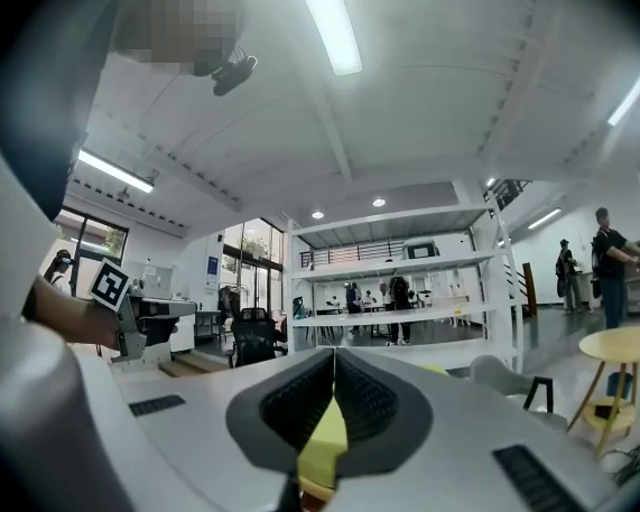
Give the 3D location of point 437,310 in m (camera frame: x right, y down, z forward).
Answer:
(0.921, 0.426, 1.110)

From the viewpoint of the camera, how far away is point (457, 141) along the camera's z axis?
1513 mm

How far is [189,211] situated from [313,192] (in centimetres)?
263.2

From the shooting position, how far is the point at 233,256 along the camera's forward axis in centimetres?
549.8

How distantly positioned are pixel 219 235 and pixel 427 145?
5534 mm

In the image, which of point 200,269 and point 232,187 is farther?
point 200,269

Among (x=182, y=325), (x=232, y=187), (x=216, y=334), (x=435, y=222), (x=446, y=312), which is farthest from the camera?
(x=216, y=334)

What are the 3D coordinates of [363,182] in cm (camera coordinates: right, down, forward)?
(57.5, -100.4, 214.9)

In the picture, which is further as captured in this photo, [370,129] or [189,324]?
[189,324]

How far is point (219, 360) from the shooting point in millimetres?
2572

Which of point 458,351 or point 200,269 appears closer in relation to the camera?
point 458,351

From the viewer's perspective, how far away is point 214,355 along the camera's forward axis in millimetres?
2712

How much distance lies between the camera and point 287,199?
2.593 metres

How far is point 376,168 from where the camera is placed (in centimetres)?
212.2

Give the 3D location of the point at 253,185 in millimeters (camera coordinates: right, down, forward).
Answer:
(-1038, -1105, 2499)

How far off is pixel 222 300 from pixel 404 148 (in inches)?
215.96

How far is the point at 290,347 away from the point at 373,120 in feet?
7.838

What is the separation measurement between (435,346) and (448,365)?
51.8 cm

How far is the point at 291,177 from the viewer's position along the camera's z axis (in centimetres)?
238.5

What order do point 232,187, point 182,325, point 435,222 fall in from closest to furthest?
point 435,222
point 232,187
point 182,325

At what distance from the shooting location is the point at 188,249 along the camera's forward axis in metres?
3.877

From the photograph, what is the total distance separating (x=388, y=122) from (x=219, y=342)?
535.8cm

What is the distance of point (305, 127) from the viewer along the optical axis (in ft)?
5.240
